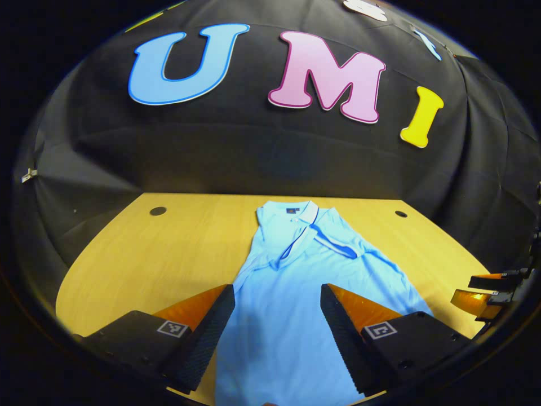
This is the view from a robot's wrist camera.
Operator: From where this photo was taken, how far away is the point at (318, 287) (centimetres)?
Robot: I'd say 26.6 centimetres.
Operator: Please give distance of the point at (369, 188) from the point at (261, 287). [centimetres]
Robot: 58.0 centimetres or so.
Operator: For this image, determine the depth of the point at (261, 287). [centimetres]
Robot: 26.5 centimetres from the camera.
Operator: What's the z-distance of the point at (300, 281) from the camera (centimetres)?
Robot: Depth: 28.1 centimetres.
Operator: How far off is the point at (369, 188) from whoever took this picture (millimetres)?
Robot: That's 625 millimetres.
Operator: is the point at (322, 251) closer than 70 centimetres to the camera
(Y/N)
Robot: Y
